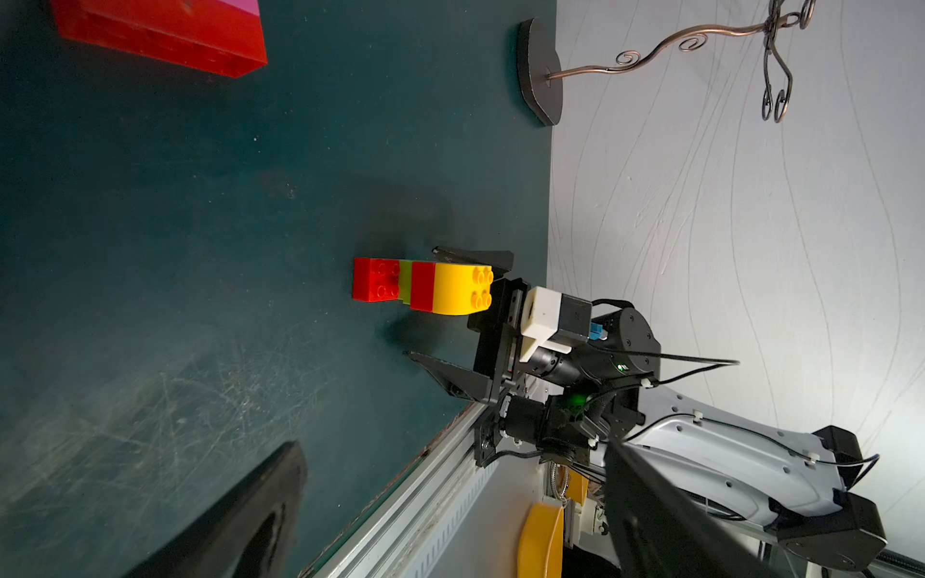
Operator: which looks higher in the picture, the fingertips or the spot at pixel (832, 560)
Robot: The fingertips are higher in the picture.
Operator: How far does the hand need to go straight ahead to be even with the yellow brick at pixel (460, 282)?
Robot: Around 12.7 centimeters to go.
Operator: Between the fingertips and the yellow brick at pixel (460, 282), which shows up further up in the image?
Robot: In the image, the yellow brick at pixel (460, 282) appears further up.
